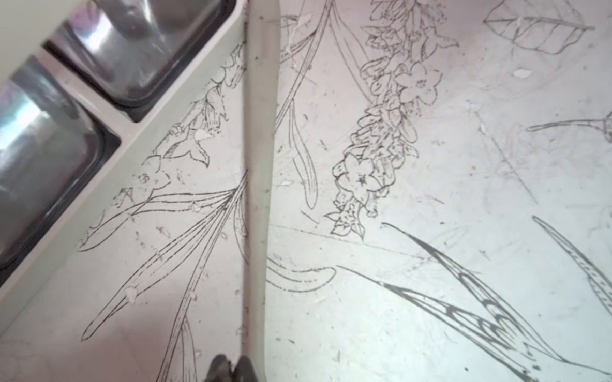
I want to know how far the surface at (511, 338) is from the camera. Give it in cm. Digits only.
15.8

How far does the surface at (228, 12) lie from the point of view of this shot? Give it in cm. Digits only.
14.6

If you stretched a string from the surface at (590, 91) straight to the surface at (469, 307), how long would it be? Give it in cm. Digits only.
11.3

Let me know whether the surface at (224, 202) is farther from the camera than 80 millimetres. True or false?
True

